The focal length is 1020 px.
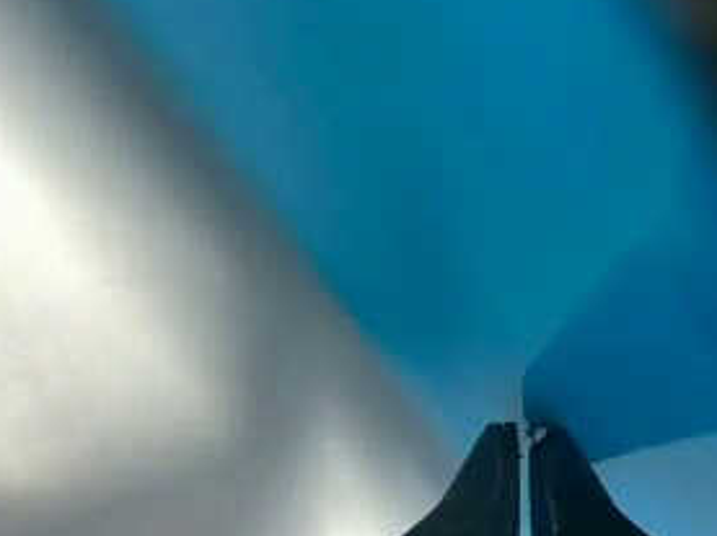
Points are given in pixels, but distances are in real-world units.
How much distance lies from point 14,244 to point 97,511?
38mm

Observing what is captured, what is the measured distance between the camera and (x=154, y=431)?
0.507 ft

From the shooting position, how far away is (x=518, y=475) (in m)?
0.122

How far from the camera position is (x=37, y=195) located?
0.493ft

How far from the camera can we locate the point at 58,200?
152 millimetres

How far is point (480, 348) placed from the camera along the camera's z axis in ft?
0.478

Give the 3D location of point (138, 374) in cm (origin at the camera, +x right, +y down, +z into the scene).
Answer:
(-3.1, 1.5, 15.5)

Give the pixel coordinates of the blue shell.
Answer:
[345, 9]

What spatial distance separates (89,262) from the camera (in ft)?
0.502

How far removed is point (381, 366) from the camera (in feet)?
0.581

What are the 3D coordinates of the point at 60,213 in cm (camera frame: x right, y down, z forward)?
(-4.1, -0.7, 15.1)

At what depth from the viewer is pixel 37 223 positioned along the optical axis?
0.491 feet
